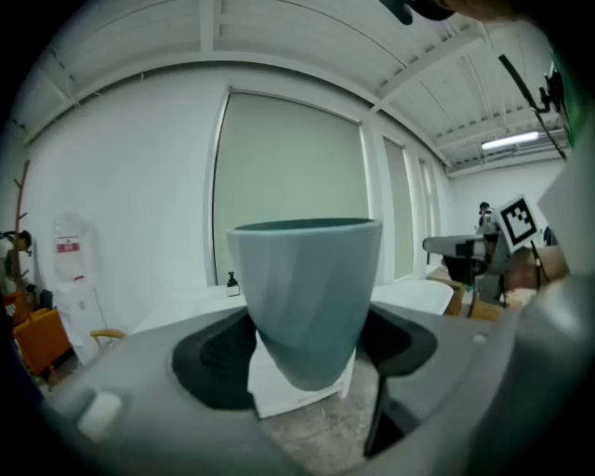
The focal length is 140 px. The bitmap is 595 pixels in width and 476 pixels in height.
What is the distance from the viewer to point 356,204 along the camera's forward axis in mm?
1568

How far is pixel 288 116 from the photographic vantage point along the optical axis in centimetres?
125.3

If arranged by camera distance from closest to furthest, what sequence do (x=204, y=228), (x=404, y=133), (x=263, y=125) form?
(x=204, y=228) → (x=263, y=125) → (x=404, y=133)

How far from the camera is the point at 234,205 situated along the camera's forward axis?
1.051 m

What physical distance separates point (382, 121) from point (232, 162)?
2.293 meters

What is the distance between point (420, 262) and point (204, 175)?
315.5 centimetres

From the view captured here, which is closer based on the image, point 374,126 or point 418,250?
point 374,126

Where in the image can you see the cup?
(306,278)

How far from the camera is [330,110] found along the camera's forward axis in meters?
1.400

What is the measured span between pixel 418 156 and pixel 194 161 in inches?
138.78

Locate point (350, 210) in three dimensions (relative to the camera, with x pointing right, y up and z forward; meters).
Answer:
(0.575, 0.296, 1.530)

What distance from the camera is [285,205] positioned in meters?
1.233

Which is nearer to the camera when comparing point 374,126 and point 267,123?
point 267,123

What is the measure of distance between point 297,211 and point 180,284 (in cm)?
112.5

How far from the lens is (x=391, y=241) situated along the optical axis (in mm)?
1602

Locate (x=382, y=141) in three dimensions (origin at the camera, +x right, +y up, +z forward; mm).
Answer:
(1168, 1351, 1604)

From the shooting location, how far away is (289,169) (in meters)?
1.250

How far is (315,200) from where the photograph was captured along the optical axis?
1356mm
